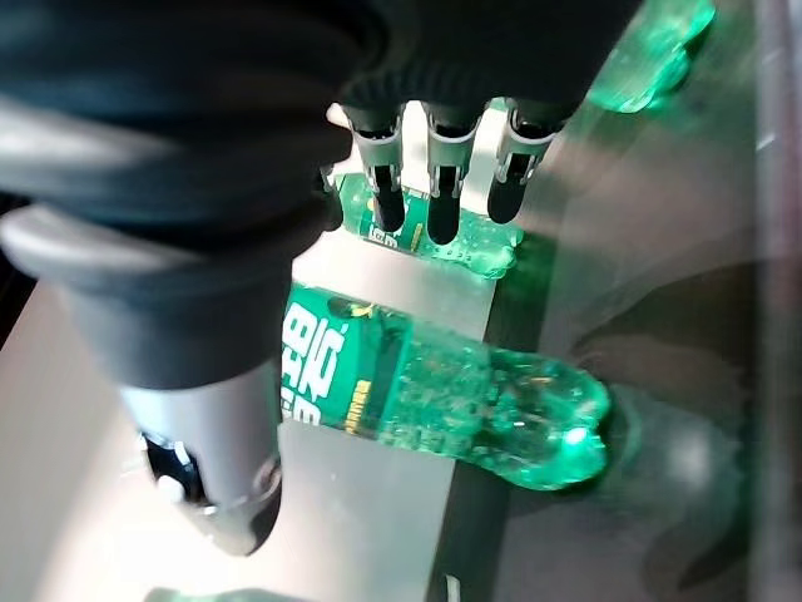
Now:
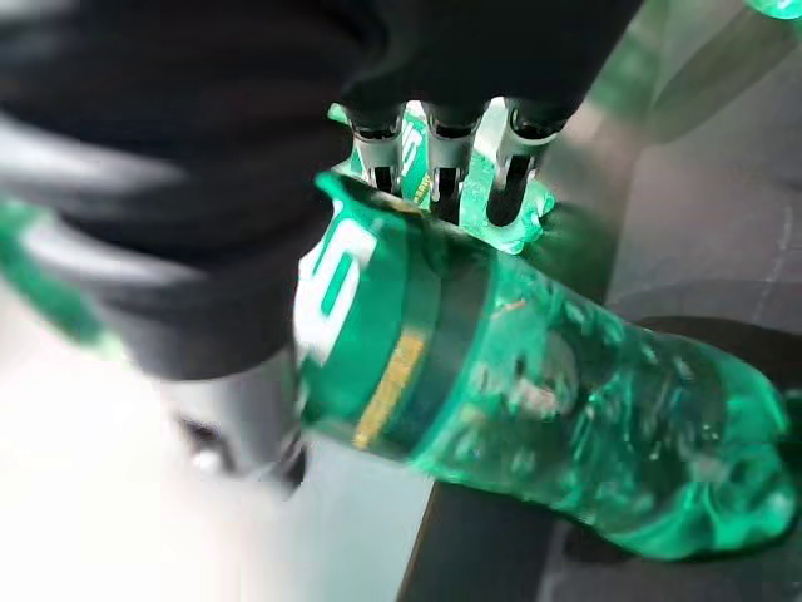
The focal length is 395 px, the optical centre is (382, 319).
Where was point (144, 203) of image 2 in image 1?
on the gripper
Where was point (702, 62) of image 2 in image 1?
[602, 120]
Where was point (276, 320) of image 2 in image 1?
on the gripper
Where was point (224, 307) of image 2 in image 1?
on the gripper
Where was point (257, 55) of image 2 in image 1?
on the gripper
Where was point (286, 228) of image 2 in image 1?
on the gripper
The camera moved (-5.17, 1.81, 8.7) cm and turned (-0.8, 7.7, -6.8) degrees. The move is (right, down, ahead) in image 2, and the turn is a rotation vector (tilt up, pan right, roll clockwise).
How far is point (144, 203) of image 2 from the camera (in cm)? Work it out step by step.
In image 1: it moves with the camera, so can't triangulate
Depth ≈ 4.7 cm
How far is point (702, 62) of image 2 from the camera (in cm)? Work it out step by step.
In image 1: (602, 120)
Lens distortion: small
Corrected for the turn = (602, 120) rotated by (0.8, -7.7, 6.8) degrees = (559, 149)
Parallax in x = 559 - 702 = -143 px
Pixels from centre = 559 - 382 = 177 px
Depth = (focal length * move right - pixels from centre * move ahead) / parallax = (395 * (-5.17) - 177 * 8.7) / (-143) = (-2042.15 - 1539.9) / (-143) = -3582.05 / (-143) = 25.0 cm
